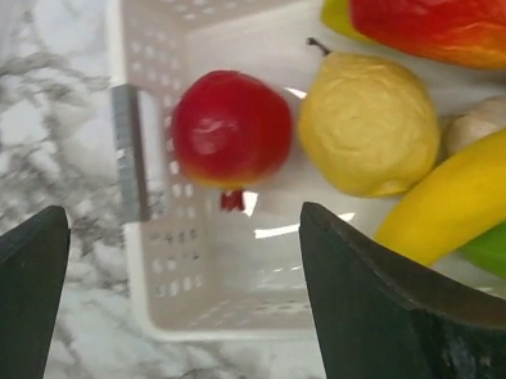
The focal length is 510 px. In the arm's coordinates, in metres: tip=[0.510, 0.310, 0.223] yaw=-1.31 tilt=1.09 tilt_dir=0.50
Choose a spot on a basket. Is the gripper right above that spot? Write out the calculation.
Basket: pixel (215, 275)
Spot straight below the gripper: (321, 225)
Gap right in the picture ≈ -0.075 m
Gap up in the picture ≈ -0.033 m
Picture right, in the arm's axes = (cos(yaw), sin(yaw)) = (cos(-1.31), sin(-1.31)) = (0.258, -0.966)
Picture up, in the arm's axes = (-sin(yaw), cos(yaw)) = (0.966, 0.258)
Move = gap right × picture right + gap up × picture up = -0.075 × (0.258, -0.966) + (-0.033) × (0.966, 0.258) = (-0.051, 0.064) m
Target = tip + move = (0.510, 0.310) + (-0.051, 0.064) = (0.459, 0.374) m
Length of the move = √((-0.051)² + 0.064²) = 0.082 m
Lined up (within 0.02 m)? 0.082 ≥ 0.02, so no
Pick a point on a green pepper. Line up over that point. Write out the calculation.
Green pepper: pixel (337, 9)
Spot straight below the gripper: (321, 225)
Gap right in the picture ≈ 0.026 m
Gap up in the picture ≈ 0.120 m
Picture right, in the arm's axes = (cos(yaw), sin(yaw)) = (cos(-1.31), sin(-1.31)) = (0.258, -0.966)
Picture up, in the arm's axes = (-sin(yaw), cos(yaw)) = (0.966, 0.258)
Move = gap right × picture right + gap up × picture up = 0.026 × (0.258, -0.966) + 0.120 × (0.966, 0.258) = (0.123, 0.006) m
Target = tip + move = (0.510, 0.310) + (0.123, 0.006) = (0.633, 0.316) m
Length of the move = √(0.123² + 0.006²) = 0.123 m
Already lined up (within 0.02 m)? 0.123 ≥ 0.02, so no
